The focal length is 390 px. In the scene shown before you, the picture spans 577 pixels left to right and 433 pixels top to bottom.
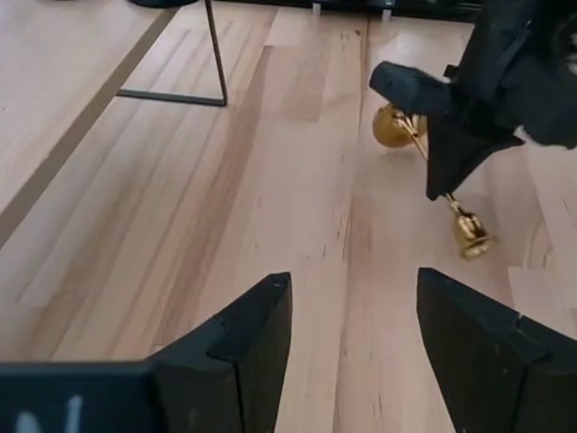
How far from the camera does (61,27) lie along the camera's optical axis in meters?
0.28

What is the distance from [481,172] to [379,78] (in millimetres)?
187

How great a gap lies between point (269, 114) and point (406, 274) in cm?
24.0

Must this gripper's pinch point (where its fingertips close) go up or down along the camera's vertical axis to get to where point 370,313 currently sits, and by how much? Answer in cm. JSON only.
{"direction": "down", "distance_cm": 5.5}

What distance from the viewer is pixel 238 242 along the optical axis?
34.1cm

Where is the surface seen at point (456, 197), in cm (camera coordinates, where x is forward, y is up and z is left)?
(36.4, 1.8, -16.3)

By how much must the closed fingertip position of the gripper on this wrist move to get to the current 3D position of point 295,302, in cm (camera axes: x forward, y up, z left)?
(19.7, -4.7, 1.4)

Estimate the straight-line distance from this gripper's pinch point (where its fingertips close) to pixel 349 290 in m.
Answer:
0.21

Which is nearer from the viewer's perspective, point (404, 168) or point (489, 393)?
point (489, 393)

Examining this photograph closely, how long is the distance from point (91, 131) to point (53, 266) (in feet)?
0.55

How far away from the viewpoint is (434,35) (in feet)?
1.80

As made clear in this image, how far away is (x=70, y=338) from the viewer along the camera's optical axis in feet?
0.96

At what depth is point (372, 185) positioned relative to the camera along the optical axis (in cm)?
37.7

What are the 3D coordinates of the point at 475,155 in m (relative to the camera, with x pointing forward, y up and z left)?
(0.300, 0.049, -0.150)

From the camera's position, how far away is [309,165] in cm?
39.6

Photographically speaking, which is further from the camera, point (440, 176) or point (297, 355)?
point (440, 176)

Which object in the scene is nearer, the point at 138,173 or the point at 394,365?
the point at 394,365

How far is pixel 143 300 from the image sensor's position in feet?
1.02

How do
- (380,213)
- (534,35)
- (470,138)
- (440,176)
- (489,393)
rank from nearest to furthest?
1. (489,393)
2. (534,35)
3. (470,138)
4. (440,176)
5. (380,213)

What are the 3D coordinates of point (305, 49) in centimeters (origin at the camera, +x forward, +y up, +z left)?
(52.8, 22.6, -2.5)

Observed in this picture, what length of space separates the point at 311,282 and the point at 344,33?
400mm

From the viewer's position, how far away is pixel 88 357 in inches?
11.22

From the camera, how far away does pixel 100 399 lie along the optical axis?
3.6 cm

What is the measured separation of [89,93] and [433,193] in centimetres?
26.5

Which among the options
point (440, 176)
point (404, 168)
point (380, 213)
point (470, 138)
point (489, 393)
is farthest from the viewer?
point (404, 168)

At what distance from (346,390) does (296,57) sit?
1.366 feet

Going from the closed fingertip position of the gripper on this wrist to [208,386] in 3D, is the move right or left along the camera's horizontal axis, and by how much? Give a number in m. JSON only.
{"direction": "left", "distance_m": 0.029}
